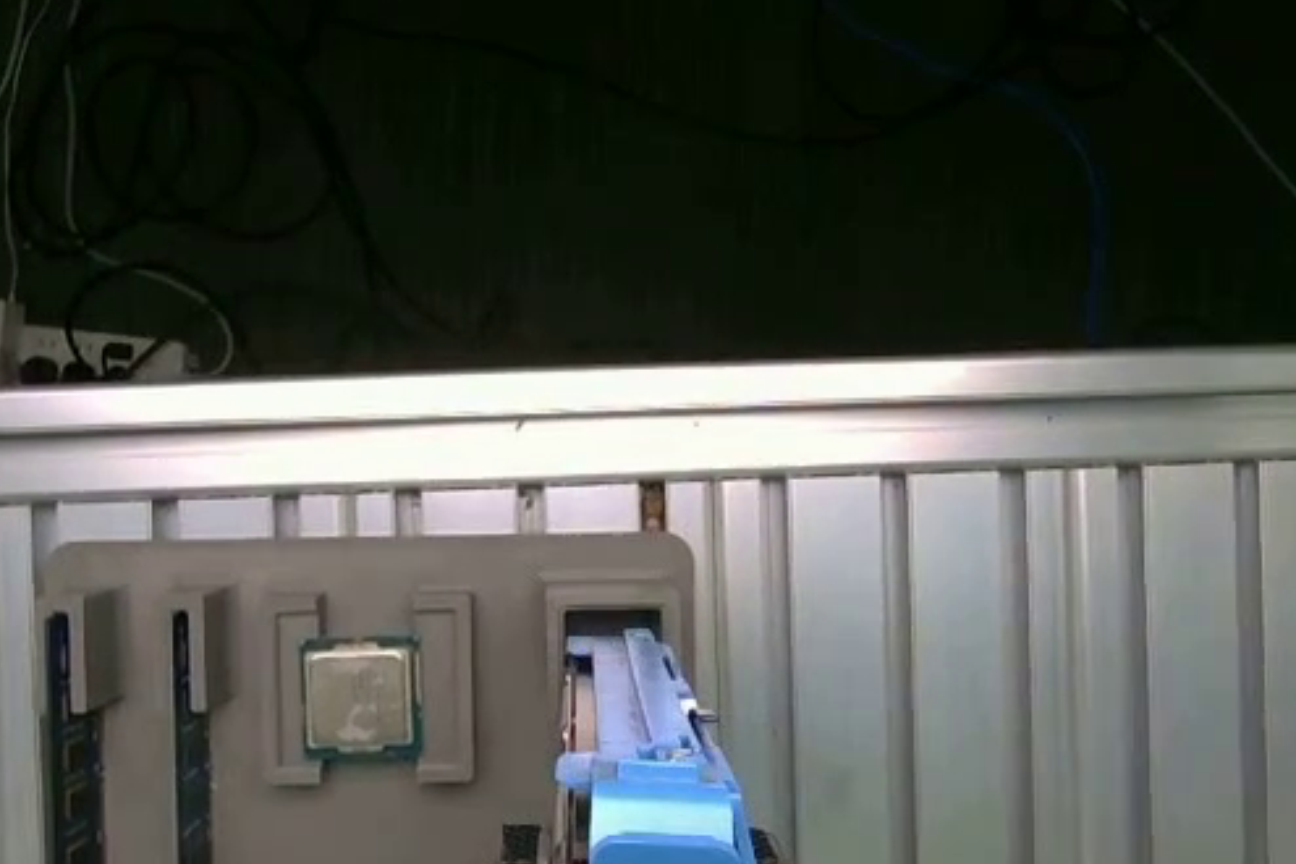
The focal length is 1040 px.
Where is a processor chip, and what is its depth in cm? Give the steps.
Position in the image: (357, 682)
Opposite edges: (361, 640), (361, 755)
Span in the image = 755 − 640 = 115 px
Real span ≈ 3.6 cm
Distance from the camera = focal length × real span ÷ span in the image = 1040 × 3.6 ÷ 115 = 32.6 cm
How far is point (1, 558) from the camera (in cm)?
33.6
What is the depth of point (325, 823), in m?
0.332
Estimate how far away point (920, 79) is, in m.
1.174
